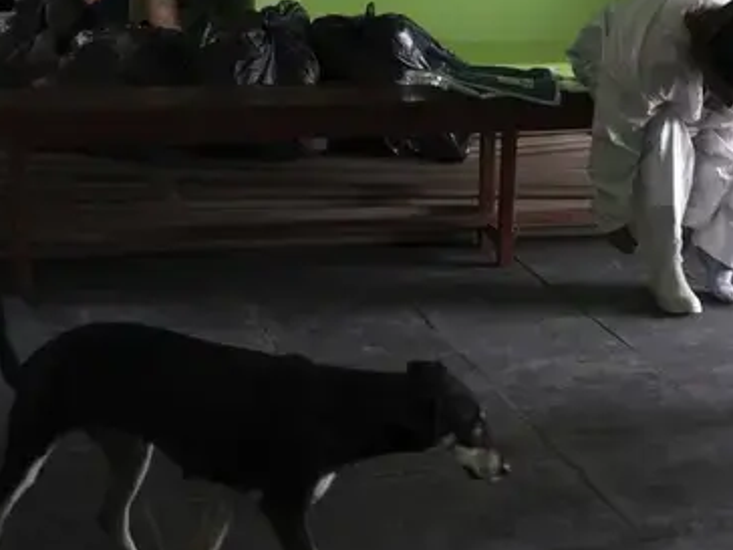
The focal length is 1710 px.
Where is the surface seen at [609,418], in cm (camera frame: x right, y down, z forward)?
(62, 37, 435)

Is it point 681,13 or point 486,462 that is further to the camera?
point 681,13

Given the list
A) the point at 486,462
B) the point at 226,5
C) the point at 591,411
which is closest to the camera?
the point at 486,462

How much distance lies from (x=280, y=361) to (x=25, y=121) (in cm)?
222

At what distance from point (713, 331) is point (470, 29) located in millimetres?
3953

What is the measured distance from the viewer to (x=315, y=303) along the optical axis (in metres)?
5.24

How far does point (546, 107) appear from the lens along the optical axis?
544 centimetres

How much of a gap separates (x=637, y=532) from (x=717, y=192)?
69.5 inches

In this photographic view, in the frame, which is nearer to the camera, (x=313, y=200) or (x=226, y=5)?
(x=313, y=200)

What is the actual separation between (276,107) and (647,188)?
1160 mm

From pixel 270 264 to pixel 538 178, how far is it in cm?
104

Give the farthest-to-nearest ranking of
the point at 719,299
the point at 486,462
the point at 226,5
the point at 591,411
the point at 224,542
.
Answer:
1. the point at 226,5
2. the point at 719,299
3. the point at 591,411
4. the point at 224,542
5. the point at 486,462

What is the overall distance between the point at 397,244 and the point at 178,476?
6.75 ft

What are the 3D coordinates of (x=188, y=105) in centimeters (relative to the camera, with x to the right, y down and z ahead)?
(-54, -51, 519)

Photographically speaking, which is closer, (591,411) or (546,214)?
(591,411)

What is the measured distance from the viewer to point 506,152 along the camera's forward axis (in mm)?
5533

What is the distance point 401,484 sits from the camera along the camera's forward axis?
3.95 meters

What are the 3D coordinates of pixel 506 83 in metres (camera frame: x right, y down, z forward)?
(0.46, -0.63, 5.63)

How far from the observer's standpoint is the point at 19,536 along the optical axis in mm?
3644

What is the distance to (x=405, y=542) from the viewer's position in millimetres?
3655

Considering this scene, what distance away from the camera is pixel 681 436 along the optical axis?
4.24 m

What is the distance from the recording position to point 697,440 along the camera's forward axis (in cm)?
422

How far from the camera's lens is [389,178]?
5.90 metres
